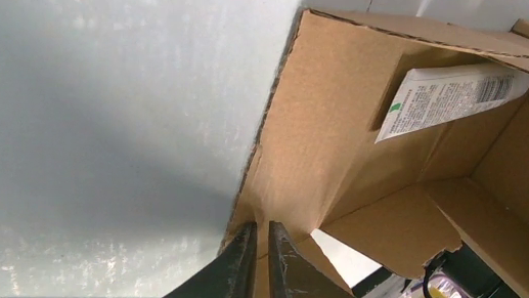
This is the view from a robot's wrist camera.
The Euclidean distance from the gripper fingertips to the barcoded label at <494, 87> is 12.4 centimeters.
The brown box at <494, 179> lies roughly 17.3 centimeters from the fingertips.
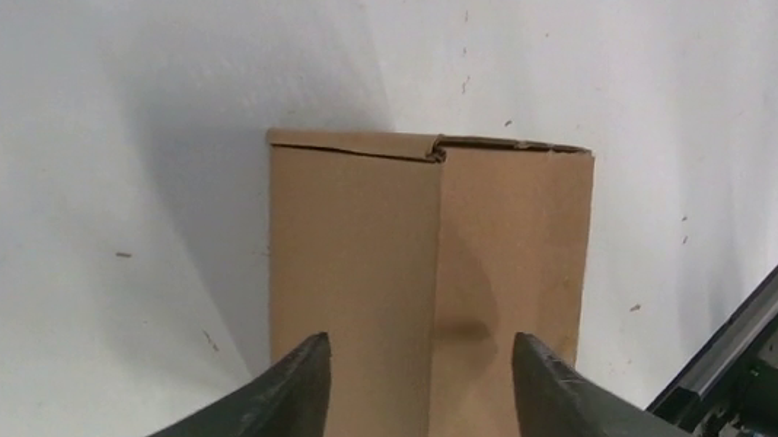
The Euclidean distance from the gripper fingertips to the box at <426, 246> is 2.3 centimeters.
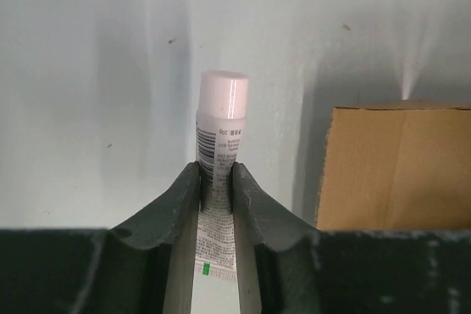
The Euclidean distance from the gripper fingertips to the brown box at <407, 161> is 14.0 centimeters.
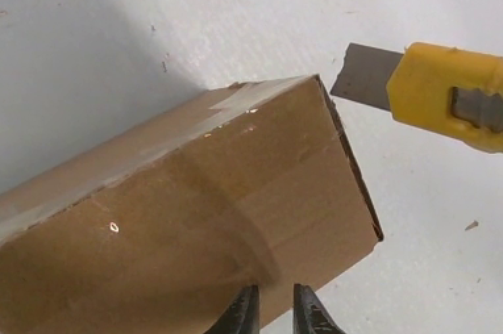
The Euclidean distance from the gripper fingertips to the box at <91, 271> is 5.0 centimeters.
